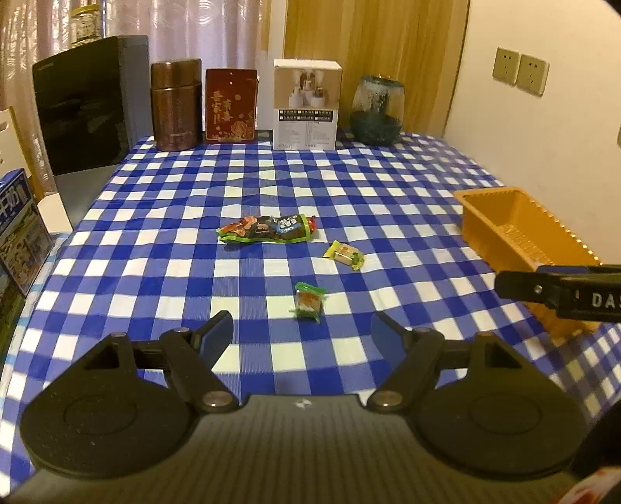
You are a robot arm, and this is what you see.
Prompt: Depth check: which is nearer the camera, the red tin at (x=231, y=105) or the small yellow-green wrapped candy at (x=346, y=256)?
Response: The small yellow-green wrapped candy

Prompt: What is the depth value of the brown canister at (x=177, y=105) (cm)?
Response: 48.5 centimeters

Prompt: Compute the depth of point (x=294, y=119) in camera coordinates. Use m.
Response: 0.533 meters

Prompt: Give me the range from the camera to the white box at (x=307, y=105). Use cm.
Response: 51.6 centimeters

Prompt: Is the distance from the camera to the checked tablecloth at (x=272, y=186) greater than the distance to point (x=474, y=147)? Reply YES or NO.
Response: NO

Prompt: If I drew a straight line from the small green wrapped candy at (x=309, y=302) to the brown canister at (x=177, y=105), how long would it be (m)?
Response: 0.469 meters

